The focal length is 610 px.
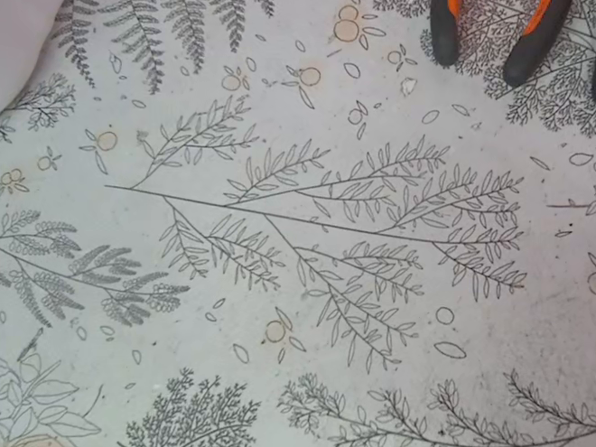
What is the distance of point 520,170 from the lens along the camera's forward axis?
0.22 metres

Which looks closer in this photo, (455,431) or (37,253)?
(455,431)

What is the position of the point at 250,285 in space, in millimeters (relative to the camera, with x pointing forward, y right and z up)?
(240, -15, -22)

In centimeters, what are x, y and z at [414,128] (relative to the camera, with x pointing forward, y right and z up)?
(23.6, 4.7, 3.5)

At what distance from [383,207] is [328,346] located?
0.171 ft

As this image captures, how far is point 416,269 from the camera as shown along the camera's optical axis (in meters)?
0.22

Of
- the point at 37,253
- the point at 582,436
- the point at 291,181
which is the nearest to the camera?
the point at 582,436

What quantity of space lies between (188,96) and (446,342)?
14.5cm

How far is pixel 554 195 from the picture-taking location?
0.21 m

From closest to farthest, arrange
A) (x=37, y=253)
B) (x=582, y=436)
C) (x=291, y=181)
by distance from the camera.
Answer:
(x=582, y=436), (x=291, y=181), (x=37, y=253)

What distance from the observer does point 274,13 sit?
270 mm

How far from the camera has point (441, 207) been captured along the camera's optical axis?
0.22 metres

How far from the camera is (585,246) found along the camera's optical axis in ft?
0.67

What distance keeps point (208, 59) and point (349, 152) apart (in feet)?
0.25

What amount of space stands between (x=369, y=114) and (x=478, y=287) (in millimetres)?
78

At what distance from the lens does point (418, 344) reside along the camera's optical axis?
213 millimetres

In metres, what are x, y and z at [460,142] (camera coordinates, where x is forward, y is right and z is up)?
(0.228, 0.063, 0.030)

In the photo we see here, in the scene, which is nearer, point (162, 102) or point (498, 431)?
point (498, 431)

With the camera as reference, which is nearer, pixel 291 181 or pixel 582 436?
pixel 582 436

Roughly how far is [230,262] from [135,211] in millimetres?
47

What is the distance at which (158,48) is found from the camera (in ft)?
0.93

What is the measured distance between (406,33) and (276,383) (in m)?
0.14

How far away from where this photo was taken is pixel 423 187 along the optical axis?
0.23 metres
